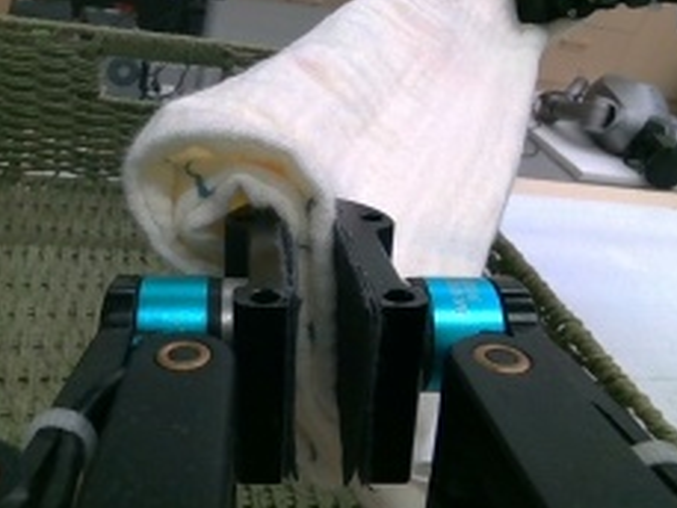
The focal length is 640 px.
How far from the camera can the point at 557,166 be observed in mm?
2534

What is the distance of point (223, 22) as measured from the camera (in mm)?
1904

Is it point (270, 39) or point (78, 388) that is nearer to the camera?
point (78, 388)

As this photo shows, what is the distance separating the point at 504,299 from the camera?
0.284 feet

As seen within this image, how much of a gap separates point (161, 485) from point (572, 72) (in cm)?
340.3

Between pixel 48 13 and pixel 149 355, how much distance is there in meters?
1.826

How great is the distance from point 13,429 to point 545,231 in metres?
0.455

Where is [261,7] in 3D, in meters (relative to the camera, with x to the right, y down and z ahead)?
(-0.236, -0.758, 1.925)

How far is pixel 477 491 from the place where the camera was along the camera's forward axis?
69 mm

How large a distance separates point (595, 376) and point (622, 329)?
0.279 meters

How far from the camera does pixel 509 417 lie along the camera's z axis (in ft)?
0.211

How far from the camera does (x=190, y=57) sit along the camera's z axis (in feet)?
1.360

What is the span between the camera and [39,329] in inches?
12.68

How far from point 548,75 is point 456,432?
332.8 cm

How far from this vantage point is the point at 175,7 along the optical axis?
2666 mm

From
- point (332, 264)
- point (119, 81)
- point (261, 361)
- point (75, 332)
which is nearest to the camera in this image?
point (261, 361)

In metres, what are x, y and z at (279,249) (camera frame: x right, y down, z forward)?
(-0.009, -0.001, 0.094)

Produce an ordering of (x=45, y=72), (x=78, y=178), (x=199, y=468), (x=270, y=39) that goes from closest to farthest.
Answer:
(x=199, y=468) → (x=45, y=72) → (x=78, y=178) → (x=270, y=39)

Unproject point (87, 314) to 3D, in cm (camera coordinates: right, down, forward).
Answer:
(-13.9, 3.4, 34.0)

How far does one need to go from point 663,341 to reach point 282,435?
0.464 meters

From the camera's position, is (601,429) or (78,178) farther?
(78,178)

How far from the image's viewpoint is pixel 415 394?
3.28 inches

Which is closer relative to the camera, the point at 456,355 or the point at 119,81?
the point at 456,355
